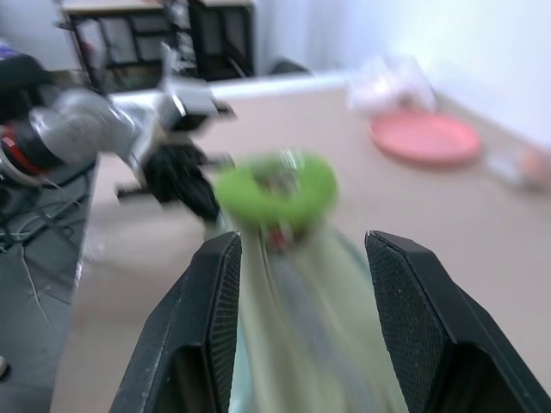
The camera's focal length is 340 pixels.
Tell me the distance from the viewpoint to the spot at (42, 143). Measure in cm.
about 31.7 cm
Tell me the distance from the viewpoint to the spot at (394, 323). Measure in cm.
about 7.9 cm
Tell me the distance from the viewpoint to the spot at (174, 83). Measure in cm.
about 29.6 cm
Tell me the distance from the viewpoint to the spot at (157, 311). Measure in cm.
about 6.7 cm
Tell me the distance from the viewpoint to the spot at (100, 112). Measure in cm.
about 32.4 cm
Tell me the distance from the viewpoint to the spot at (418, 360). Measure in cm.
about 6.7 cm
